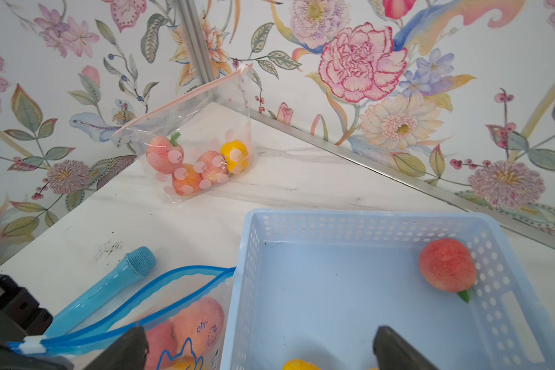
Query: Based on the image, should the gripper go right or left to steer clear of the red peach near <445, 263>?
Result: Left.
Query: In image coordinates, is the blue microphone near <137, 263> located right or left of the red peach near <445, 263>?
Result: Left.
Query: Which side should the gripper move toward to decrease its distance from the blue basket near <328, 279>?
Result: Right.
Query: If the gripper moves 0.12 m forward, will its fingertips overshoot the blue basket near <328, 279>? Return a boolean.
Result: False
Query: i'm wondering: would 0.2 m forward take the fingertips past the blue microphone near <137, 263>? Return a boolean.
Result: False
